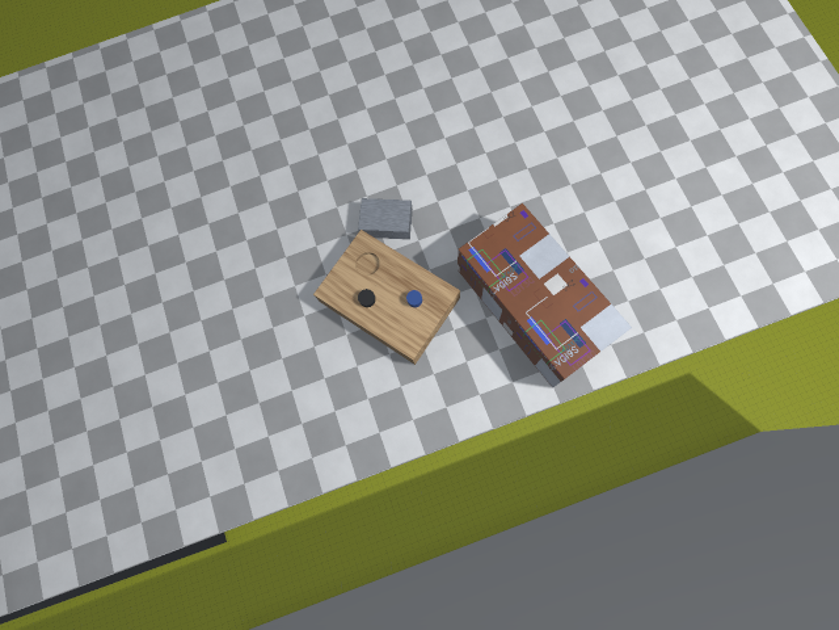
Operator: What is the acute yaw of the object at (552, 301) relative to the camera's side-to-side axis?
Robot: 54 degrees
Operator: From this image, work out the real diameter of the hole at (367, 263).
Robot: 3.9 centimetres
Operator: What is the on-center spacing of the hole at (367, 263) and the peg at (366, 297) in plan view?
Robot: 5.9 centimetres
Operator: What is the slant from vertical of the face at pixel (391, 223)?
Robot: 88 degrees
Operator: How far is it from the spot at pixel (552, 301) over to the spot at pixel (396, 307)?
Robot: 23.6 centimetres
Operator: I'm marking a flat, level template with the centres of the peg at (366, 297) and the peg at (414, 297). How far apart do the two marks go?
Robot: 7.5 centimetres
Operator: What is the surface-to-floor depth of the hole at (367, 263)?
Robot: 0.8 centimetres
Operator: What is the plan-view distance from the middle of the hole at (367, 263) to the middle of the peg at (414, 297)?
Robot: 9.8 centimetres
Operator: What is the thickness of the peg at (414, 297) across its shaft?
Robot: 2.4 centimetres
